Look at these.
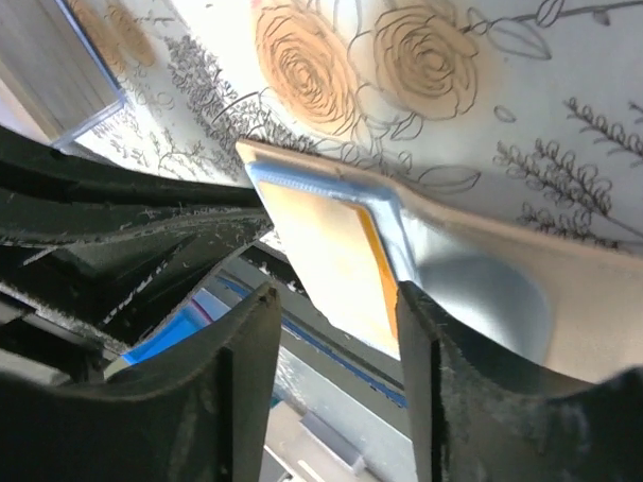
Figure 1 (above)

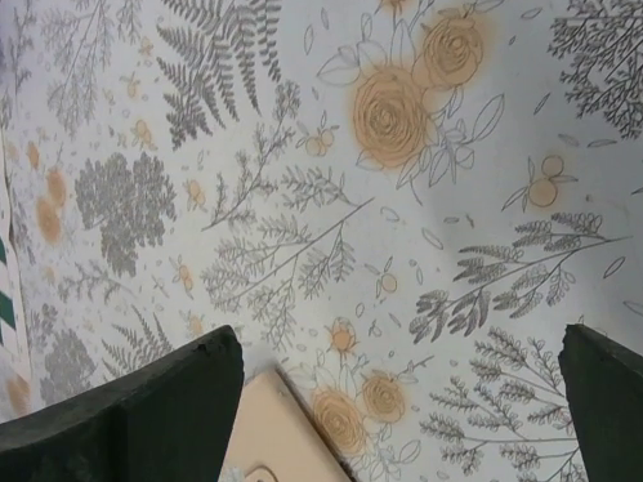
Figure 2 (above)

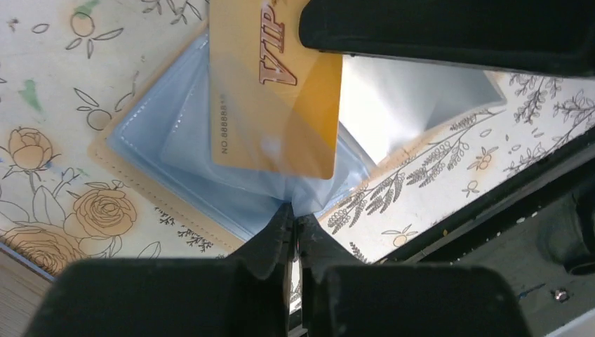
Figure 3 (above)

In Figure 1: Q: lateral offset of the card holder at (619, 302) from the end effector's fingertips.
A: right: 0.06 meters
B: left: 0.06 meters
A

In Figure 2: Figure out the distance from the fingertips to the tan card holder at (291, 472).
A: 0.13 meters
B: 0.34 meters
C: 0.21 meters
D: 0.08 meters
C

